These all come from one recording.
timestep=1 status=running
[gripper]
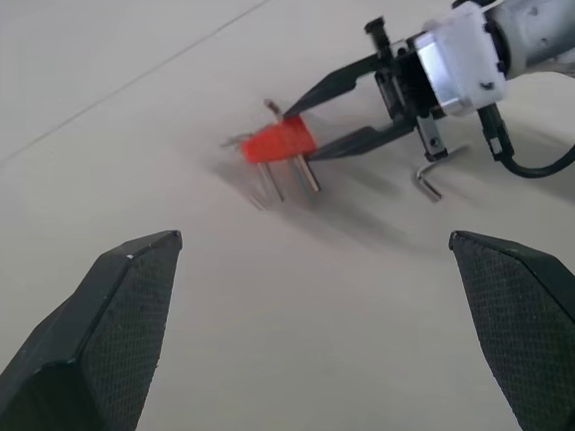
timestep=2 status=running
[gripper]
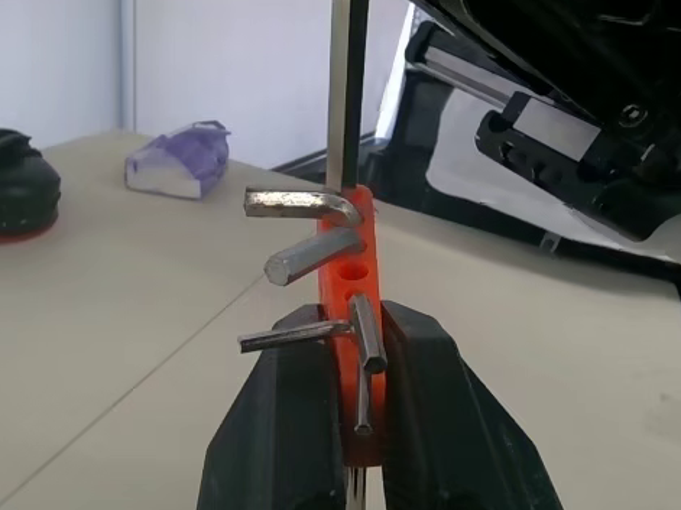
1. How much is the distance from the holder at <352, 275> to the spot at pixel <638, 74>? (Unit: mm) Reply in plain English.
I get 56 mm.
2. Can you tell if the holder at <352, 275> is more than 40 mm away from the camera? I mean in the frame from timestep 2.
Yes
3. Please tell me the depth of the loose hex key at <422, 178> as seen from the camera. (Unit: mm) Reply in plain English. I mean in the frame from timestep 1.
The depth is 299 mm.
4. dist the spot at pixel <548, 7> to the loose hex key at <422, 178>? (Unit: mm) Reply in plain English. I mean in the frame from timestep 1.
Best guess: 127 mm.
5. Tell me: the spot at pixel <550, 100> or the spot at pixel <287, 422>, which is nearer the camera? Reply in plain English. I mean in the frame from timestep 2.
The spot at pixel <287, 422>, I think.
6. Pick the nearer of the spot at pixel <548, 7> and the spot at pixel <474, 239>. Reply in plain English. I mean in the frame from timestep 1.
Going with the spot at pixel <474, 239>.
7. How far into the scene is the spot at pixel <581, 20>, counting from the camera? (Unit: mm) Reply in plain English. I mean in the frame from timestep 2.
The spot at pixel <581, 20> sits about 83 mm away.
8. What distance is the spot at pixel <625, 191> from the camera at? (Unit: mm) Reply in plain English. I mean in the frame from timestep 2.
The depth is 117 mm.
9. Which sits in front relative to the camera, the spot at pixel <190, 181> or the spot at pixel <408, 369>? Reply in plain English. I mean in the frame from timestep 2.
It's the spot at pixel <408, 369>.
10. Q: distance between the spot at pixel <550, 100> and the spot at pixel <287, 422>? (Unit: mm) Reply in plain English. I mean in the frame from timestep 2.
~82 mm
